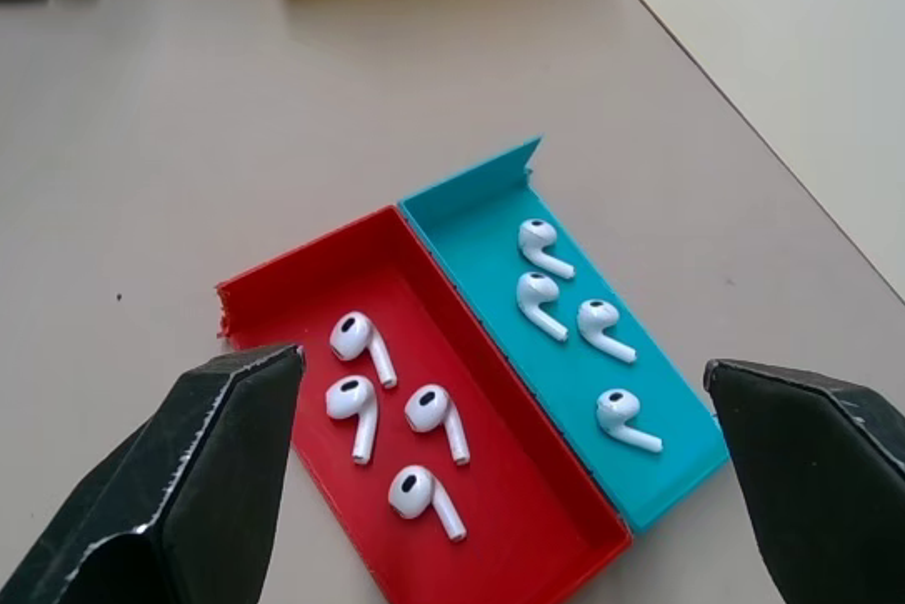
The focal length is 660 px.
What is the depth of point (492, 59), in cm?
32.3
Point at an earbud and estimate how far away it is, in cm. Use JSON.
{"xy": [415, 489], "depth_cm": 21.6}
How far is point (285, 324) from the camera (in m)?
0.241
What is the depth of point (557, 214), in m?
0.289
